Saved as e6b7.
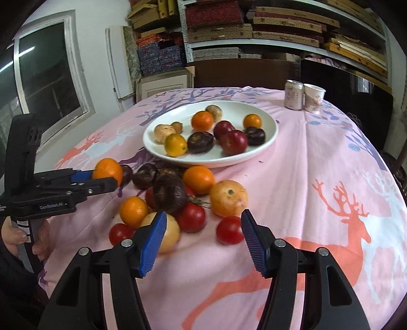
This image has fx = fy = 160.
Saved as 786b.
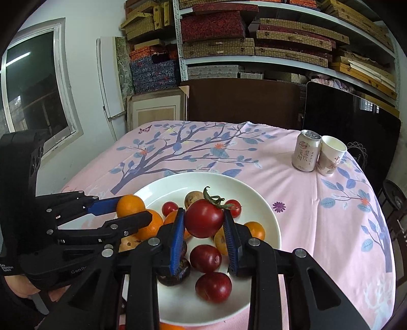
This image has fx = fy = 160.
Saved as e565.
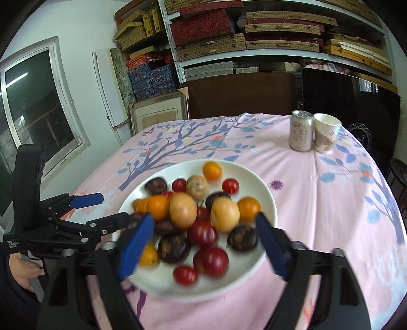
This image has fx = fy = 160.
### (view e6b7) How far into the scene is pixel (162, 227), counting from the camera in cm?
10.6

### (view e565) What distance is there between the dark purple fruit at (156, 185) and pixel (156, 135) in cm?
36.1

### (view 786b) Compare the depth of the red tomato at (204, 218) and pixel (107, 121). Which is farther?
pixel (107, 121)

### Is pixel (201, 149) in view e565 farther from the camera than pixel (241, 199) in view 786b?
Yes

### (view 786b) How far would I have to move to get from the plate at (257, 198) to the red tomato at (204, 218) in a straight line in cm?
15.6

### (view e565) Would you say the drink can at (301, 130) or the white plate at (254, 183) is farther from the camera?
drink can

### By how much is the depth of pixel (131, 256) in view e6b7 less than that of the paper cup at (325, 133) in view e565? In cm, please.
20.5

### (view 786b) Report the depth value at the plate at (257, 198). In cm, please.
24.1

